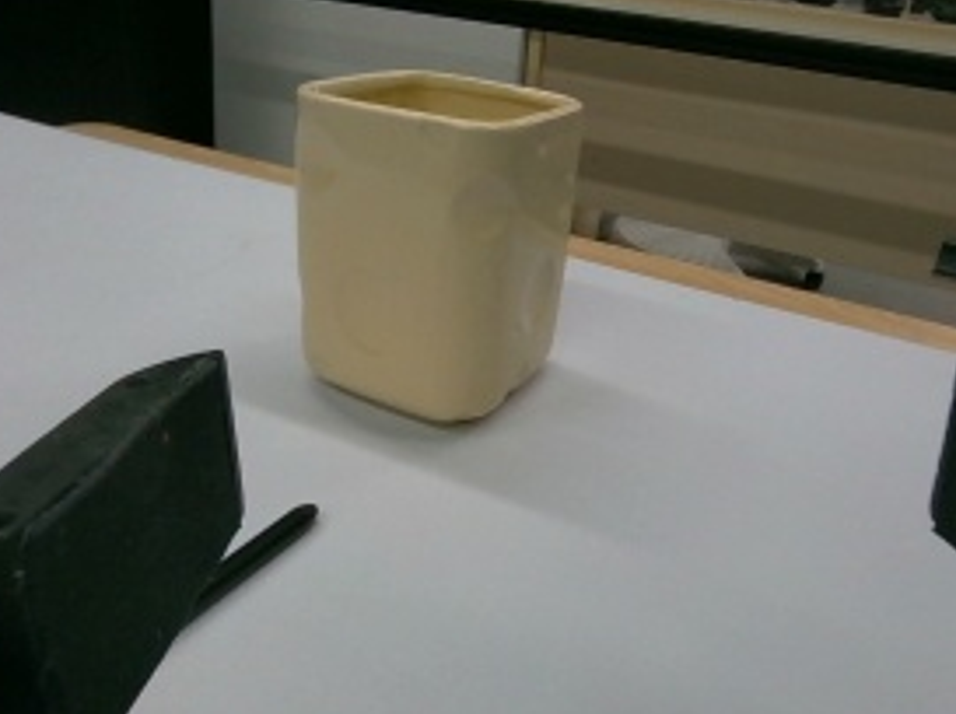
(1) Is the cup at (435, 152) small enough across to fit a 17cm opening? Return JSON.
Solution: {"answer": true}
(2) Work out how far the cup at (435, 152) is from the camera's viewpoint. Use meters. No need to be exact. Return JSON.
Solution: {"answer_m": 0.22}
